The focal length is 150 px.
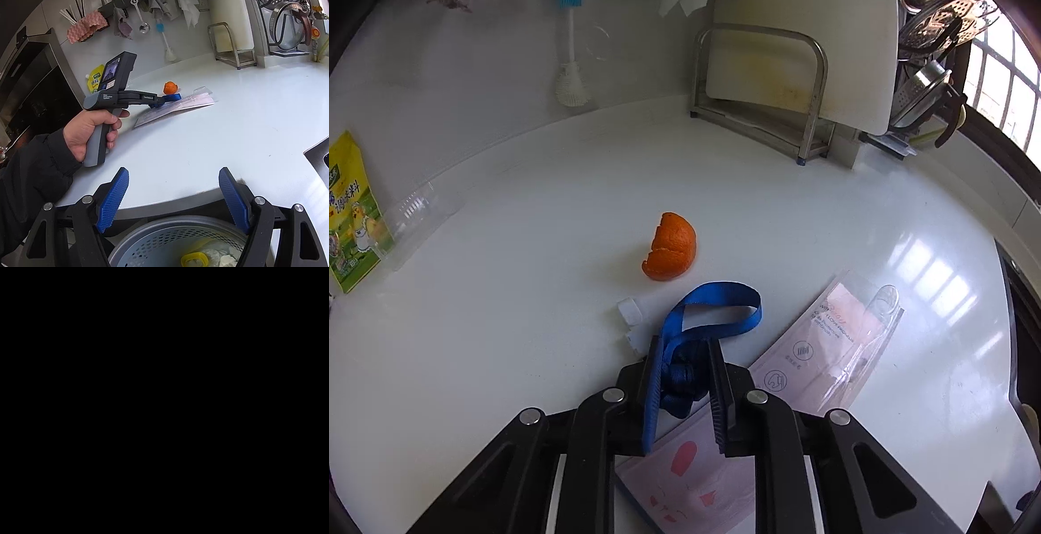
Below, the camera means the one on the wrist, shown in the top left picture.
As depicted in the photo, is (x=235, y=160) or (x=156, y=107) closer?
(x=235, y=160)

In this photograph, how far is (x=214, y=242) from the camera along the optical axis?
23.1cm

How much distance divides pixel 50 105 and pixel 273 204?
897 millimetres

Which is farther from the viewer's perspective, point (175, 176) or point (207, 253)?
point (207, 253)

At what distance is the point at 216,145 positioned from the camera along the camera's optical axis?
0.201m

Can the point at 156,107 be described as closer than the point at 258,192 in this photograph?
No

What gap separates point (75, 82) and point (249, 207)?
79.4cm

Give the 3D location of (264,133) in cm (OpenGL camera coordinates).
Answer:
(14.5, 0.1, -18.0)

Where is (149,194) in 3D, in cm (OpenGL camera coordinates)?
(-2.1, -7.8, -17.9)

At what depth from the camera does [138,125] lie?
0.330 meters

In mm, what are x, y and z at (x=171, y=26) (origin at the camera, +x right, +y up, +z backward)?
(23, 453, -506)

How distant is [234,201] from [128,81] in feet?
2.198

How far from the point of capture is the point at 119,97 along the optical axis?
23.3 cm

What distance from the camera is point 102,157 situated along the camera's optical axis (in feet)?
0.828

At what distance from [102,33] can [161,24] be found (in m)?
0.265

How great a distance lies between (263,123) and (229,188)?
0.163 metres

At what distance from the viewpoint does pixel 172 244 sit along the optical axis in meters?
0.249

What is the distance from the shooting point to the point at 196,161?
7.64 inches

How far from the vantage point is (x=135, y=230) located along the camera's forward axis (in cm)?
20.5

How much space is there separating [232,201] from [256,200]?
0.71 inches

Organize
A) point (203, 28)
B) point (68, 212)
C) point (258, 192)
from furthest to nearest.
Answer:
1. point (203, 28)
2. point (258, 192)
3. point (68, 212)

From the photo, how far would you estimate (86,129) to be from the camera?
225 mm

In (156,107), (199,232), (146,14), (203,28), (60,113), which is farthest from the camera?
(60,113)
